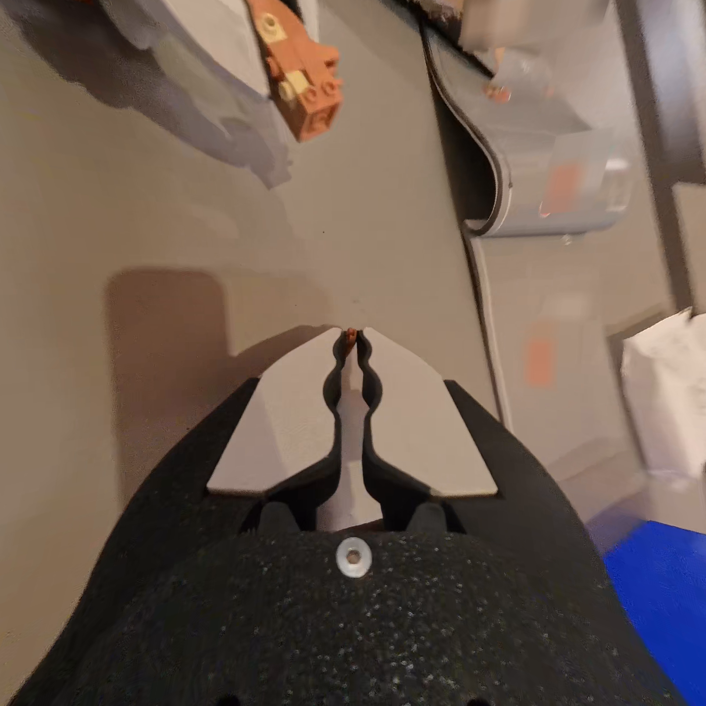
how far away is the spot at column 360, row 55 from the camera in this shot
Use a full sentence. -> The camera depth at the spot at column 360, row 55 is 19.2 cm.
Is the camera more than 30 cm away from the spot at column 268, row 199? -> no
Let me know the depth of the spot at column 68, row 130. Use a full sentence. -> The range from the camera to the spot at column 68, row 130 is 13.3 cm.
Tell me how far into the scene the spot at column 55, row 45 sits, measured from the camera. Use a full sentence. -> Looking through the camera, the spot at column 55, row 45 is about 13.4 cm away.
